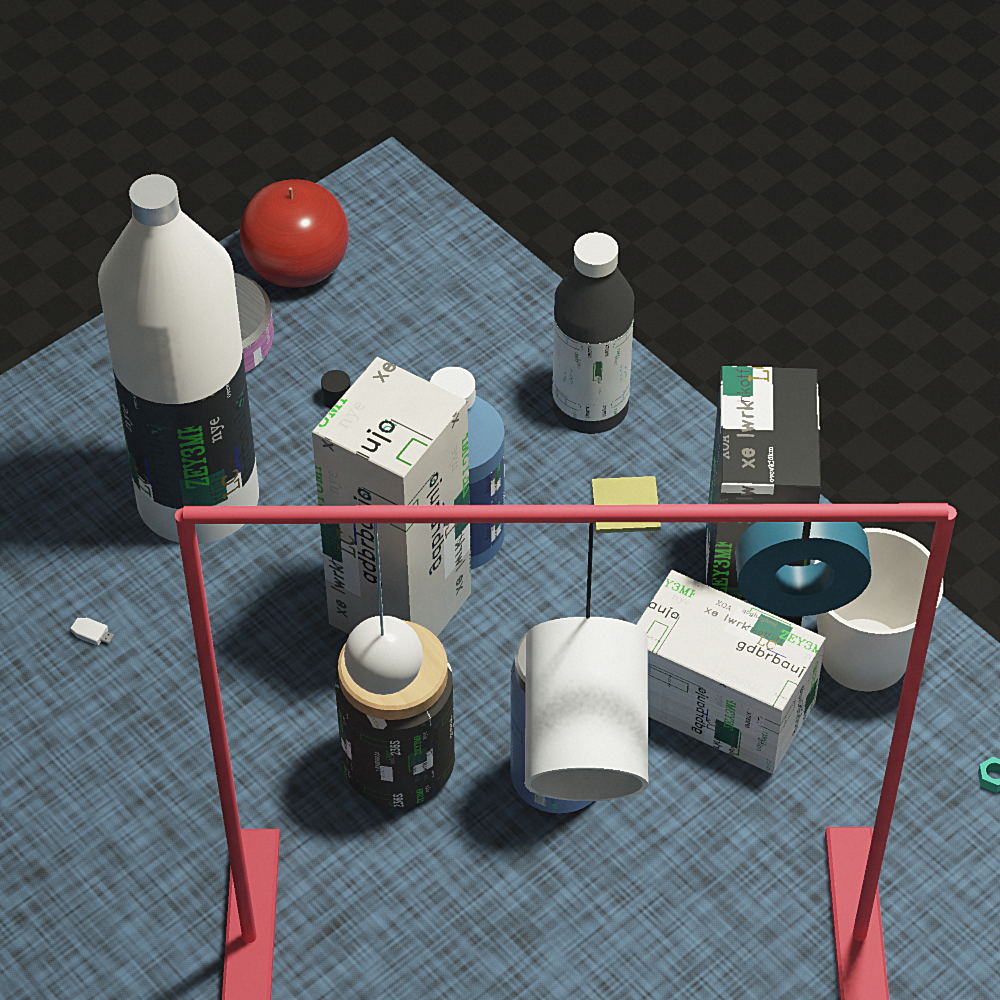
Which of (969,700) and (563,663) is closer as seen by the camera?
(563,663)

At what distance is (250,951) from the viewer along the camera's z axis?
5.675 feet

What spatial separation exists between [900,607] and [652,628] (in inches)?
7.40

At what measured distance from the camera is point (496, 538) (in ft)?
6.301

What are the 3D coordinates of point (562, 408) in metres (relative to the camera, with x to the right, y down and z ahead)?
(0.045, -0.067, 1.993)

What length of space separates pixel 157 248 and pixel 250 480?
0.811ft

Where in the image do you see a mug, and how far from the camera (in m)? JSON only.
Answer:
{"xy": [586, 709], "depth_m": 1.441}

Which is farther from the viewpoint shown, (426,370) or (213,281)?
(426,370)

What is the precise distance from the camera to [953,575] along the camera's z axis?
290.0 cm

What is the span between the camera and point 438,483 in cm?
176.6

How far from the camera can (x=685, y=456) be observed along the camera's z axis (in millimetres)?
1989

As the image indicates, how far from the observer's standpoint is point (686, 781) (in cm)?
182.0

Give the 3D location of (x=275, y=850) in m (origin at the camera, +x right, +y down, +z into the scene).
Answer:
(-0.145, 0.227, 1.775)

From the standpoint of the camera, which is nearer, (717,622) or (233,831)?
(233,831)

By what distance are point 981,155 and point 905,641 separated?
1.589m

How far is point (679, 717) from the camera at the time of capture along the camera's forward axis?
1831 mm

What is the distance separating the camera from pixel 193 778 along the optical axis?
1822mm

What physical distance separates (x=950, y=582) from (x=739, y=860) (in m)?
1.166

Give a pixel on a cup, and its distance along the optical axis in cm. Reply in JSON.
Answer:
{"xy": [877, 609], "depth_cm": 188.6}
